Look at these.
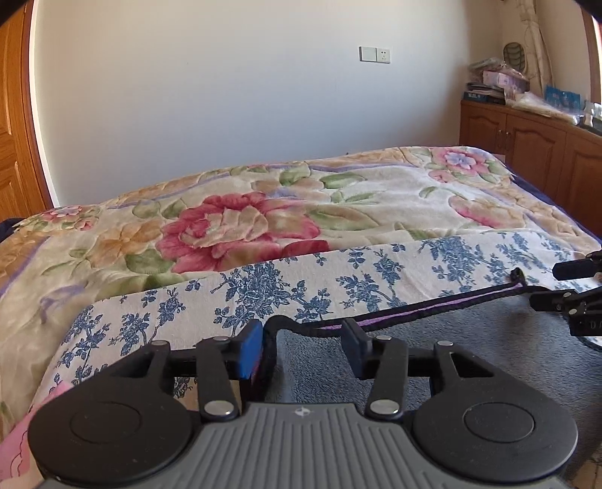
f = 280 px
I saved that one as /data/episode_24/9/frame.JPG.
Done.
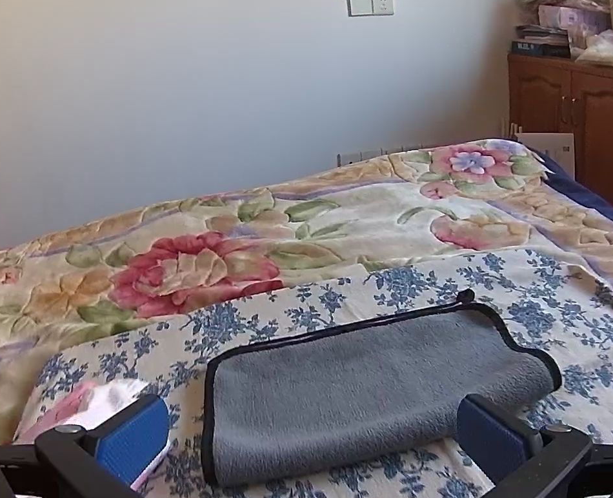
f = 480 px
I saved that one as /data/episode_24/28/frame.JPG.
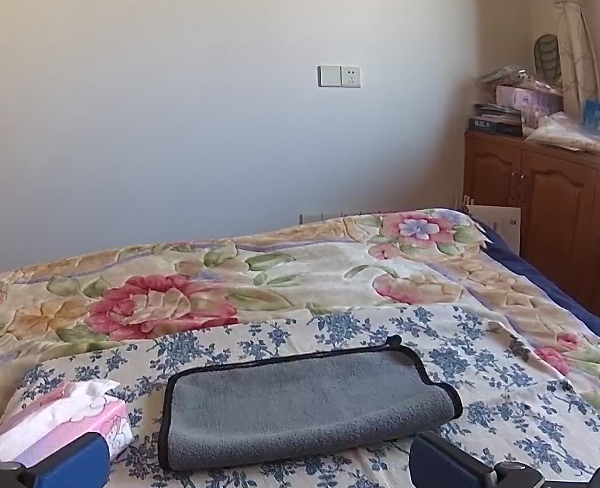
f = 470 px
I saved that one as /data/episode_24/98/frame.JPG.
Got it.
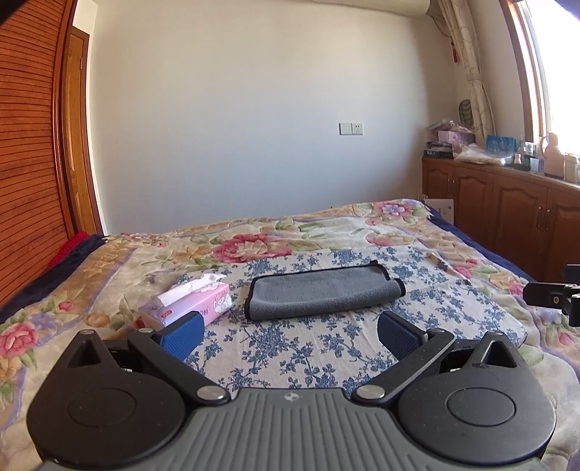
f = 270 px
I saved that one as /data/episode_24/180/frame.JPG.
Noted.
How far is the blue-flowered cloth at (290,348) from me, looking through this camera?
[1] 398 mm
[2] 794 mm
1
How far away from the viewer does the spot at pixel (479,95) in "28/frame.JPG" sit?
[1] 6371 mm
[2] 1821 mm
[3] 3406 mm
2
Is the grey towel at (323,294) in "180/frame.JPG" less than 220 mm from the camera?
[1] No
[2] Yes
1
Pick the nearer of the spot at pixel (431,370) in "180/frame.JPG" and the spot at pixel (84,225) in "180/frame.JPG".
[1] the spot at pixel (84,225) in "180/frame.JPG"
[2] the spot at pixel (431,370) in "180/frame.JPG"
2
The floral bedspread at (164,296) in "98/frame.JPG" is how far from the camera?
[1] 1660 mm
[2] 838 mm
2
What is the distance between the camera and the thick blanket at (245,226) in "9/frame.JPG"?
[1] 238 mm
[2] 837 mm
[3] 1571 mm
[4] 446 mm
4
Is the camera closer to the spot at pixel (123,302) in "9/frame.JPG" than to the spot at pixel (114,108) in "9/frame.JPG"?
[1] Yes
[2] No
1
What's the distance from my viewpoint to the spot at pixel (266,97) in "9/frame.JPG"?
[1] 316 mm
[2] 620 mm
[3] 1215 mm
3
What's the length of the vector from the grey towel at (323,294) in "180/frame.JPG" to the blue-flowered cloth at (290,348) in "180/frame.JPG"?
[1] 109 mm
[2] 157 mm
2
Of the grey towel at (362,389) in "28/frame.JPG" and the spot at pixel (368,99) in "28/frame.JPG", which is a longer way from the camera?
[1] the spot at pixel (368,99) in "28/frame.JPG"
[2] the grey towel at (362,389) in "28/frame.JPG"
1
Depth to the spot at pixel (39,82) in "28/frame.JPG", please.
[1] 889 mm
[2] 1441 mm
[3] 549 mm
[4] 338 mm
2
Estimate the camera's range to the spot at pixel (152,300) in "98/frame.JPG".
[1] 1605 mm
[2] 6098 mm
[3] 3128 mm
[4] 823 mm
4
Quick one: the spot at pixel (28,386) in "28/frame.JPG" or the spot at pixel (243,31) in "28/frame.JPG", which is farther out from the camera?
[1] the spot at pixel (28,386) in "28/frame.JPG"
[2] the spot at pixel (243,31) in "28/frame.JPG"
2
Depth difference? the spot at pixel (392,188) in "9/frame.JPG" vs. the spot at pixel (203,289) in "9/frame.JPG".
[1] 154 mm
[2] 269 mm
2
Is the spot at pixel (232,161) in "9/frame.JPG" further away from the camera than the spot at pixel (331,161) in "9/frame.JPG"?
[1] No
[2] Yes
2
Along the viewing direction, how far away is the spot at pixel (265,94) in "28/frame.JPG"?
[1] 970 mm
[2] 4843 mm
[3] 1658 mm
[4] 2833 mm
3
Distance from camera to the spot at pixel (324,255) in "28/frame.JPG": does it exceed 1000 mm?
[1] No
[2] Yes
1
